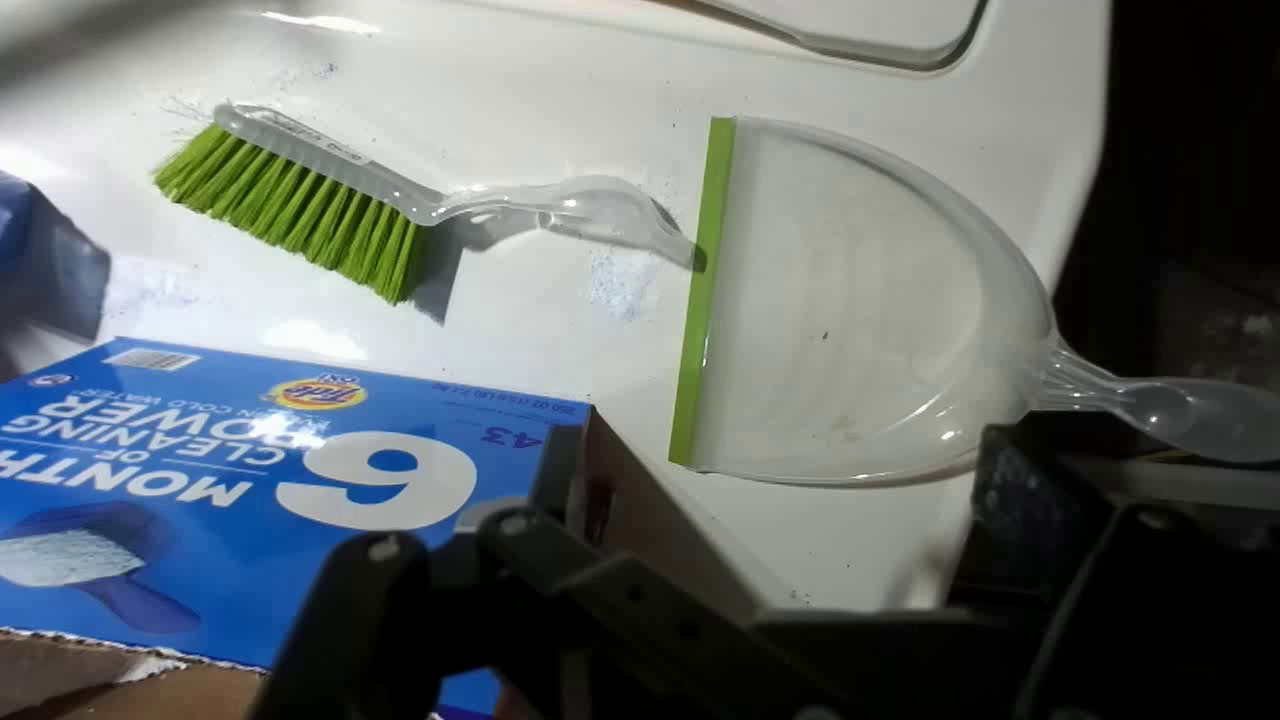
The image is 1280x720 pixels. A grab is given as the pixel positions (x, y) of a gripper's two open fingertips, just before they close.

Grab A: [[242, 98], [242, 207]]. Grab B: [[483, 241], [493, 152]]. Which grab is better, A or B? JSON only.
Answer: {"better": "B", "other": "off_balance"}

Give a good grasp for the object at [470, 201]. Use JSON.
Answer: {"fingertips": [[475, 236], [489, 163]]}

